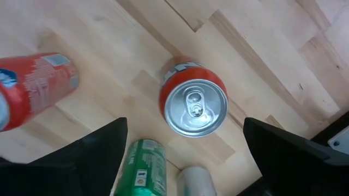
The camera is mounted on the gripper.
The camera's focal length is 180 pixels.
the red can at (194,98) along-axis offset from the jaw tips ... 40 millimetres.
